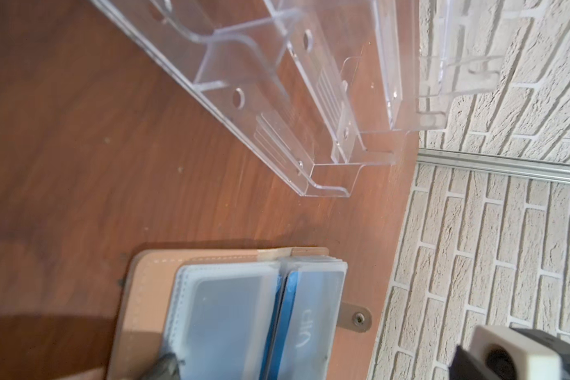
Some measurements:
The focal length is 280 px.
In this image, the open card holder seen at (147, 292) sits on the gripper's left.
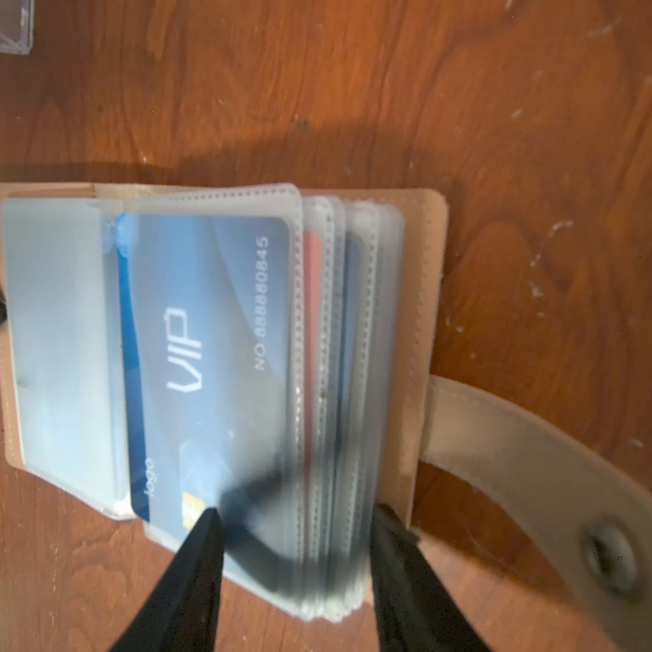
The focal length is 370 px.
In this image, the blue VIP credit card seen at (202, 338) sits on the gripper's left.
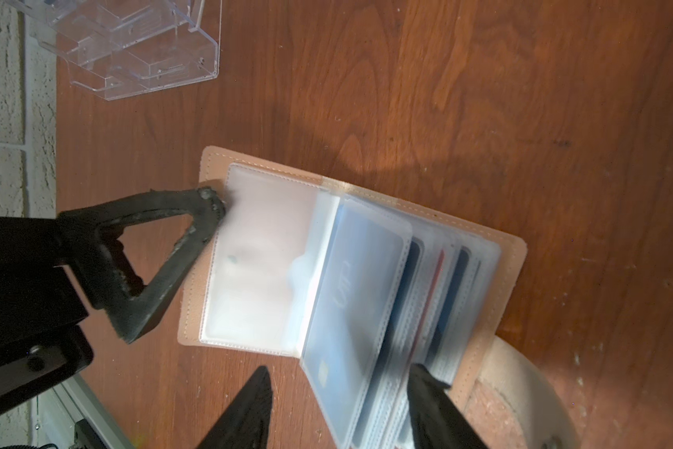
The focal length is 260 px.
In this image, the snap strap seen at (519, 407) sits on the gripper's right.
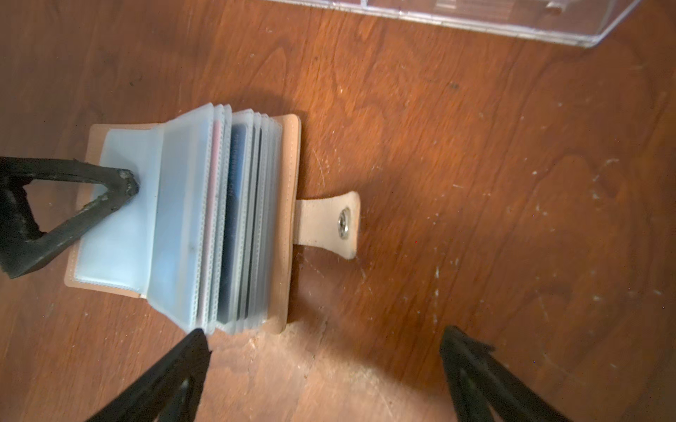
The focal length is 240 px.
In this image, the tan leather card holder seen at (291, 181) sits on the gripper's left.
